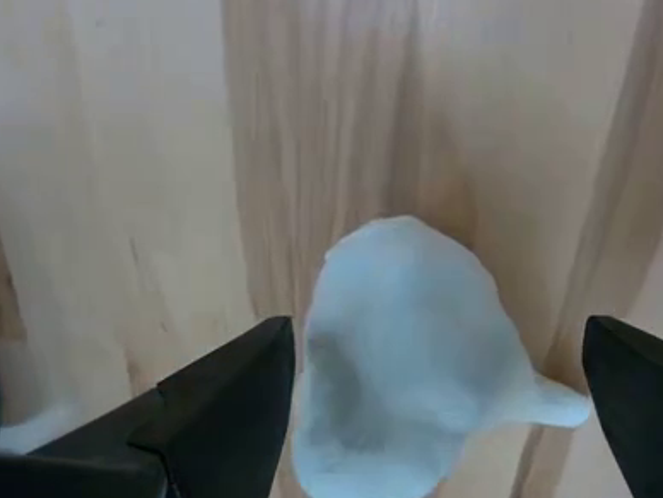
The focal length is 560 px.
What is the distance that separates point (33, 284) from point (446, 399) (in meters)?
0.156

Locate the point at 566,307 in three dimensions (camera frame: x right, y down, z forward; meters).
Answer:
(0.058, 0.014, 0.131)

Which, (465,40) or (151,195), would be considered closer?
(465,40)

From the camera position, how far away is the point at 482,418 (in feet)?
0.364

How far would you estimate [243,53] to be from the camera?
135mm

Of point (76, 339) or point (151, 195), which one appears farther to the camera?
point (76, 339)

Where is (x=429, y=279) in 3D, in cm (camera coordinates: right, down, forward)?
(2.0, 0.6, 11.1)

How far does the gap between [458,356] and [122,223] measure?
0.371 ft

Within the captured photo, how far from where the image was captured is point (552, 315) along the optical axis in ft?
0.438

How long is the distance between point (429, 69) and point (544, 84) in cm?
2.5

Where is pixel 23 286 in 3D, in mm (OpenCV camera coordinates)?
(-106, 13, 203)

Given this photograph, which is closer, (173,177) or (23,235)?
(173,177)

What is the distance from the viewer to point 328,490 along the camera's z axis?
0.110 meters

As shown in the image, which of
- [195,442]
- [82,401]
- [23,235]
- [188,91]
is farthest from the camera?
[82,401]

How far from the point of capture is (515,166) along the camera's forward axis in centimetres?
12.2

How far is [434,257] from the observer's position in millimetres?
113

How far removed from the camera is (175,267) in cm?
17.3

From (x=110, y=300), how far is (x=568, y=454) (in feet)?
0.492

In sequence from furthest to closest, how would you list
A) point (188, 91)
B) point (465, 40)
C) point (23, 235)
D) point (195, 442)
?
point (23, 235), point (188, 91), point (465, 40), point (195, 442)

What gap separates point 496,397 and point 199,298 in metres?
0.099

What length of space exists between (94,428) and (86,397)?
6.57 inches

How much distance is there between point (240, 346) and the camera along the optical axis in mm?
93

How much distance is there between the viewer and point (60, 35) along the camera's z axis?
153 mm
